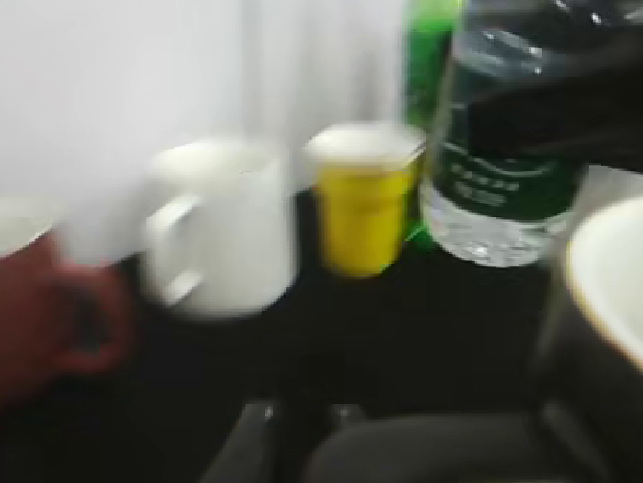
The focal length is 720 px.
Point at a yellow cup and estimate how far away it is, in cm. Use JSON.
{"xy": [366, 199], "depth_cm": 47.1}
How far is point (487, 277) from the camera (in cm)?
48.2
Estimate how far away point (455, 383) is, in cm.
36.7
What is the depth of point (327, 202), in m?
0.488
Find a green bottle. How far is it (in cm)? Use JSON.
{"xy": [439, 25], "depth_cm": 47.6}
